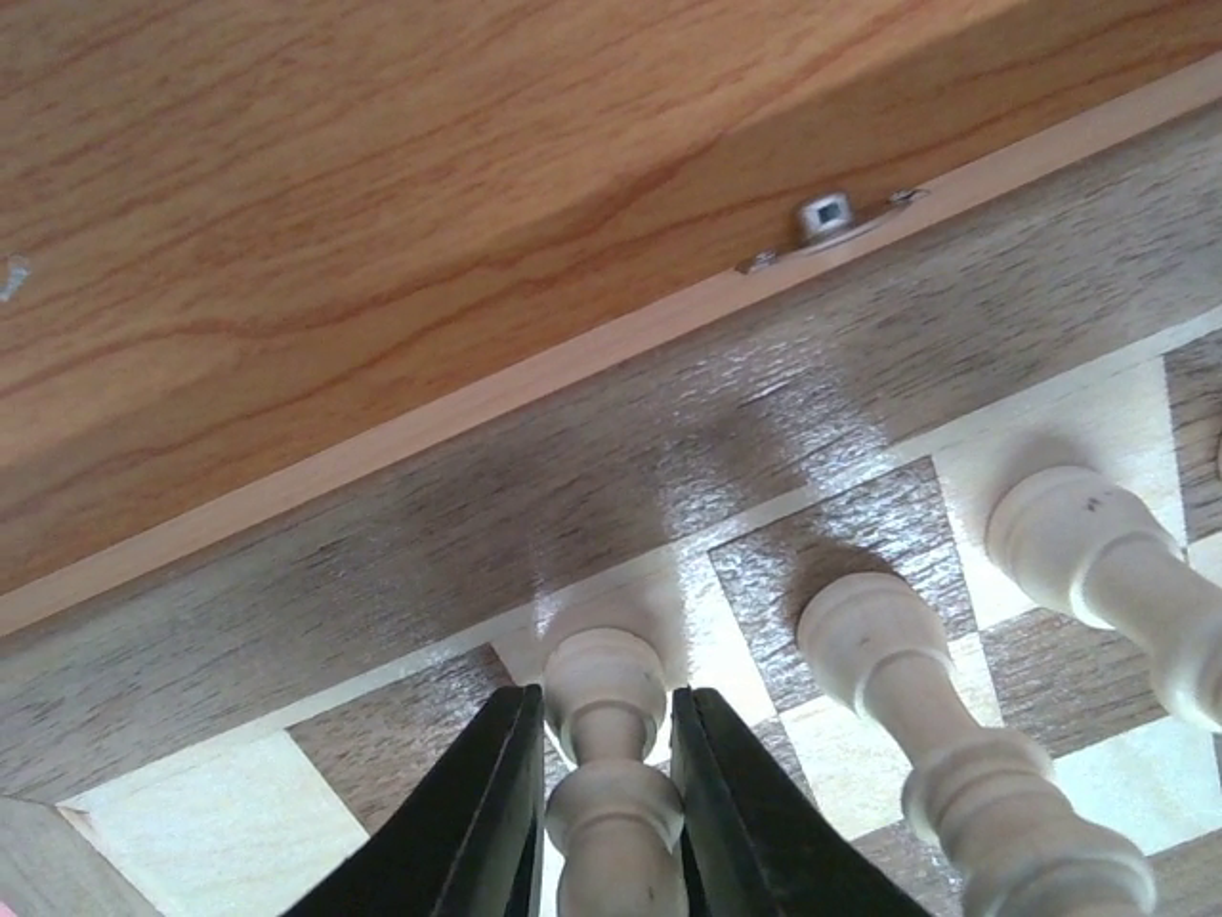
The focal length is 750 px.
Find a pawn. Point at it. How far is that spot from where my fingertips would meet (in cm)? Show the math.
Where the fingertips would meet: at (609, 731), depth ≈ 9.5 cm
Pawn: at (982, 797), depth ≈ 6.7 cm
Forward = object depth - fingertip depth = 6.7 - 9.5 = -2.8 cm
Right of the fingertips ≈ 3.4 cm
Down from the fingertips ≈ -0.4 cm
Straight-line distance = √(forward² + right² + down²) = √((-2.8)² + 3.4² + (-0.4)²) = 4.4 cm
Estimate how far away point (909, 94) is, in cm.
10.0
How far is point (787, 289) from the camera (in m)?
0.09
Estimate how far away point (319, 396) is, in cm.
10.8
